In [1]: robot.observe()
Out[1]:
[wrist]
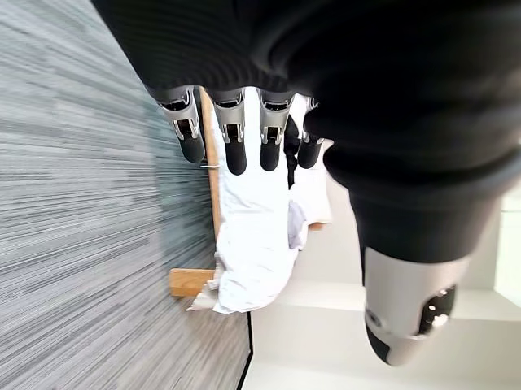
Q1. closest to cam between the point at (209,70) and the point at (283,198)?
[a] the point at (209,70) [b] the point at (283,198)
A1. a

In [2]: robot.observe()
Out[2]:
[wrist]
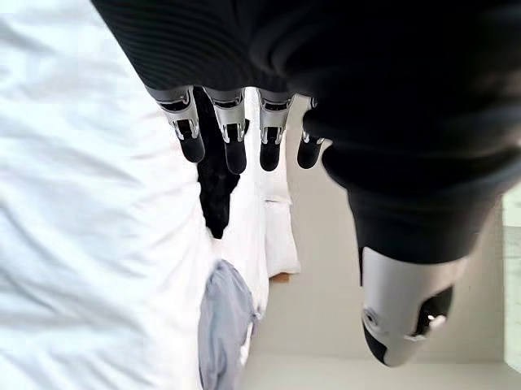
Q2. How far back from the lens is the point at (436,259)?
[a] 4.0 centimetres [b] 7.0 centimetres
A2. b

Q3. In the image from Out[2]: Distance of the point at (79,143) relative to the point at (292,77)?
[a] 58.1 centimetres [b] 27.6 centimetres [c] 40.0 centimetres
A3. c

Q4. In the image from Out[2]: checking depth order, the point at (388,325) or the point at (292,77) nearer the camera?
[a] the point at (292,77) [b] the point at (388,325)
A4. a

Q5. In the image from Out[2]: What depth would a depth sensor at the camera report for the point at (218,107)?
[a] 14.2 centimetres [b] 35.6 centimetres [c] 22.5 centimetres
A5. a

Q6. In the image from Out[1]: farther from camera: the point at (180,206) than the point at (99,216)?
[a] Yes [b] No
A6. a

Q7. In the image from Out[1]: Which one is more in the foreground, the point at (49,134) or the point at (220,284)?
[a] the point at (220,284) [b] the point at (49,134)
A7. b

